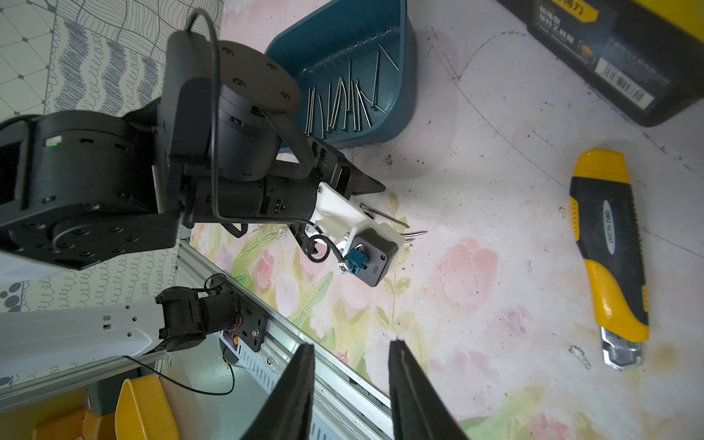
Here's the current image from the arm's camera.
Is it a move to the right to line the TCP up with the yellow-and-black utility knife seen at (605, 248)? Yes.
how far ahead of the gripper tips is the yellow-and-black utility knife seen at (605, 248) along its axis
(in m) 0.095
